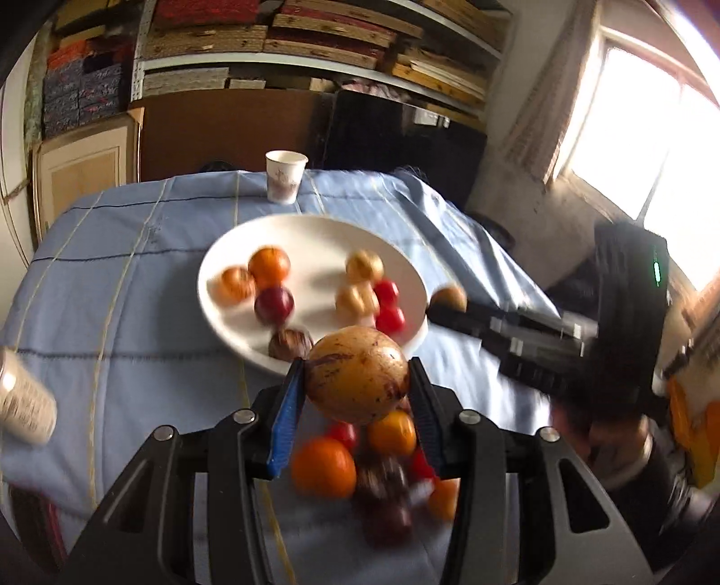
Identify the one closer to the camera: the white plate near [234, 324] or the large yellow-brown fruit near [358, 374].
large yellow-brown fruit

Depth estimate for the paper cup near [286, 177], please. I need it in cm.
42.7

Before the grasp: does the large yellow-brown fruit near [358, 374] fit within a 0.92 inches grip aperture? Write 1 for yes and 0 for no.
0

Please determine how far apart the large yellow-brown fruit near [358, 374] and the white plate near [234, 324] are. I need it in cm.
18.9

